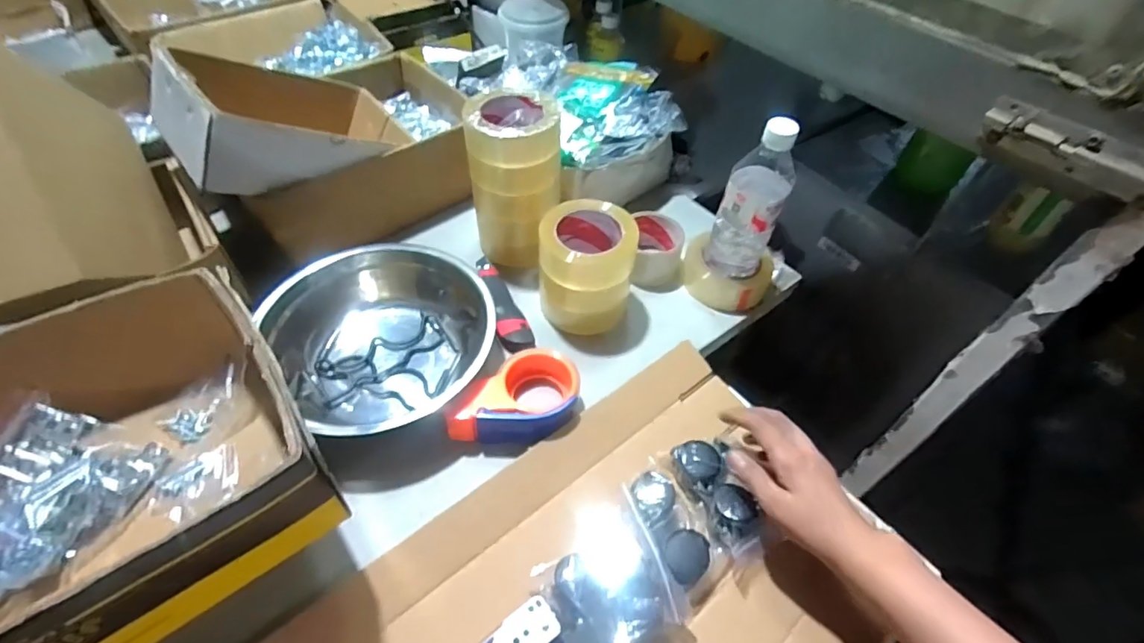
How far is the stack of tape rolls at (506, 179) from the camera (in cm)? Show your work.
Edges: (510, 89), (516, 269)
Actual size across the line of sight ≈ 22.6 cm
Size in pixels = √((516 - 510)² + (269 - 89)²) = 180 px
Focal length ≈ 530 px
Distance = focal length × actual size / size in pixels = 530 × 22.6 / 180 = 66.5 cm
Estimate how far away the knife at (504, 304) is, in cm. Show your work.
Edges: (479, 259), (524, 350)
Actual size across the line of sight ≈ 12.6 cm
Size in pixels = √((524 - 479)² + (350 - 259)²) = 102 px
Distance = focal length × actual size / size in pixels = 530 × 12.6 / 102 = 65.5 cm
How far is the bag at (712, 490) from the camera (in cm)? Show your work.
Edges: (690, 440), (749, 548)
Actual size across the line of sight ≈ 12.0 cm
Size in pixels = √((749 - 690)² + (548 - 440)²) = 123 px
Distance = focal length × actual size / size in pixels = 530 × 12.0 / 123 = 51.7 cm
